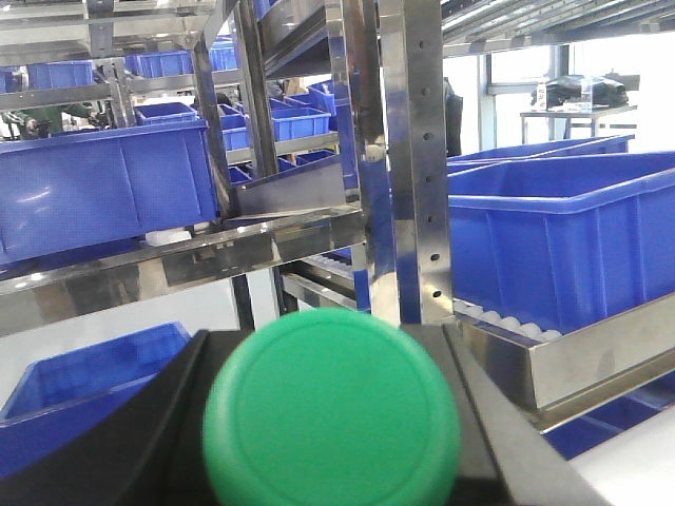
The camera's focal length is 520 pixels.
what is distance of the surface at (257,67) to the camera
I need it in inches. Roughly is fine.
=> roughly 44in
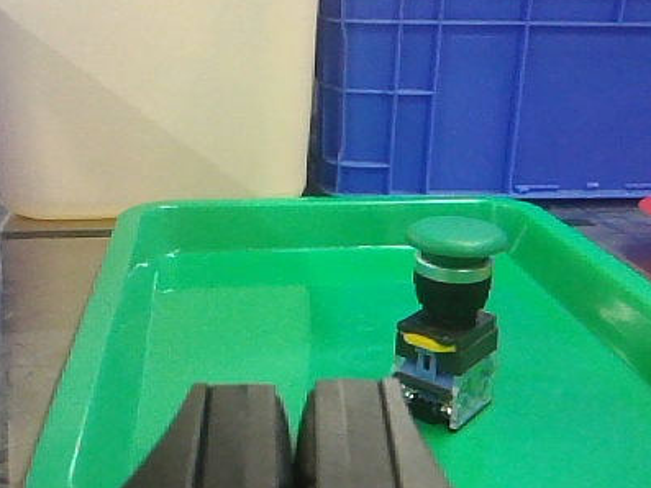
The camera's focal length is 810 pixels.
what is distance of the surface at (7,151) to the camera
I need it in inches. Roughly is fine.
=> roughly 21in
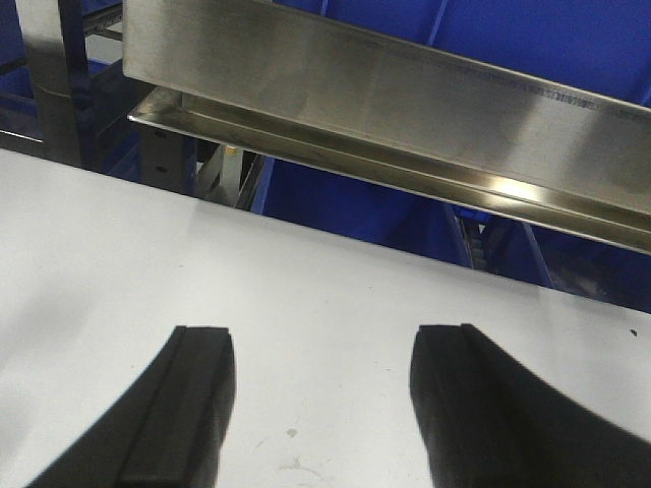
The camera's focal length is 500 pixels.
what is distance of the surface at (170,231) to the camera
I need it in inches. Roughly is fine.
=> roughly 15in
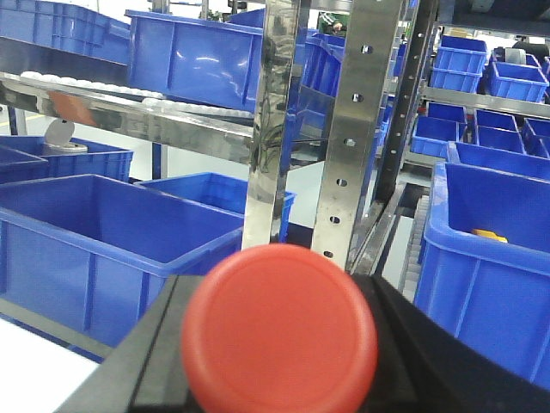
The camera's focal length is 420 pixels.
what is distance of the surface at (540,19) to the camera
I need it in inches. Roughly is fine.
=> roughly 39in
